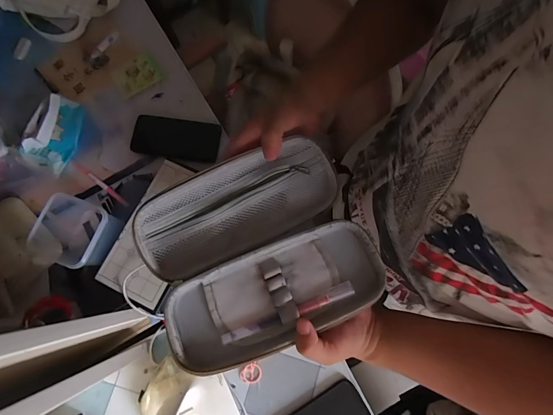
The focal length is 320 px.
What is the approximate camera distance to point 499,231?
221 mm

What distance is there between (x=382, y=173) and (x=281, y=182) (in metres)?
0.114

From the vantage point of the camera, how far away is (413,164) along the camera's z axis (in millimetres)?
301

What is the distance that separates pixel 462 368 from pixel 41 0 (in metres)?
0.951

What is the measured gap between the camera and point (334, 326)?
31.9 cm

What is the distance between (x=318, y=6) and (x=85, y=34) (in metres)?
0.507

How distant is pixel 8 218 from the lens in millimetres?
574

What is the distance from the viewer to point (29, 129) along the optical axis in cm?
59.8

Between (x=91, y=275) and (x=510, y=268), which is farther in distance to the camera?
(x=91, y=275)

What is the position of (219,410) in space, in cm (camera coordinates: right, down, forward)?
(-8.8, 31.3, 49.0)

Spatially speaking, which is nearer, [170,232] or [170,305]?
[170,305]

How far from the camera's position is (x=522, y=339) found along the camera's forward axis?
30.8cm

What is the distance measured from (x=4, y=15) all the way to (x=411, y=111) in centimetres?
89.3

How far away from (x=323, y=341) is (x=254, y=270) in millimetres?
98

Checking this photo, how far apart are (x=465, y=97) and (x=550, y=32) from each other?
0.058m

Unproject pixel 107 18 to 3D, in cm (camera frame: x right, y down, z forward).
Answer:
(-37.0, -41.3, 69.4)

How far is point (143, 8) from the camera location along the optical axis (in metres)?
0.718

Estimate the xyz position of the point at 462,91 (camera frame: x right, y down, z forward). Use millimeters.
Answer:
(132, -82, 225)

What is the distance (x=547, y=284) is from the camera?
0.202 metres

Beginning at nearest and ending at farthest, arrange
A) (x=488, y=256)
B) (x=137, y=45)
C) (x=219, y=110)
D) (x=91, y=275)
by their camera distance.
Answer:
(x=488, y=256)
(x=91, y=275)
(x=137, y=45)
(x=219, y=110)

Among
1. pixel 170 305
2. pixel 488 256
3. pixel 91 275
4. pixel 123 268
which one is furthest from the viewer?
pixel 91 275

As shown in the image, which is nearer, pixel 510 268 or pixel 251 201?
pixel 510 268

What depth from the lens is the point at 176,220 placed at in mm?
358
